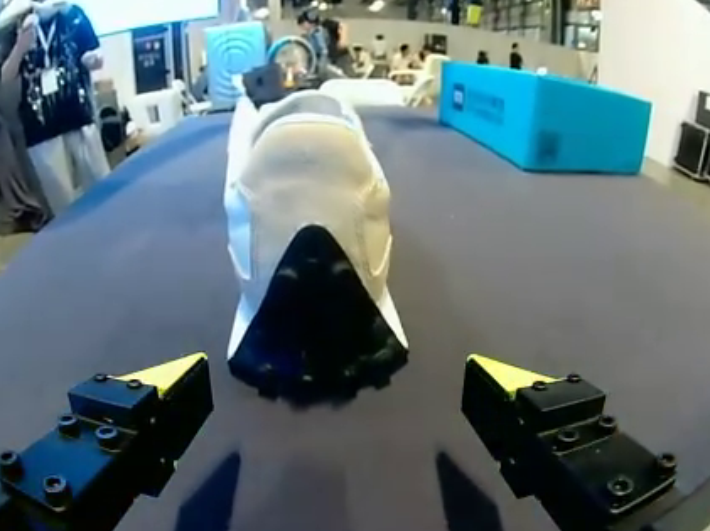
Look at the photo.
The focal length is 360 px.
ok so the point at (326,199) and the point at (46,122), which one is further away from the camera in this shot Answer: The point at (46,122)
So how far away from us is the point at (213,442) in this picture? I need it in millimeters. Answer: Around 138mm
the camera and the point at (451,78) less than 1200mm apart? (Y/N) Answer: Y
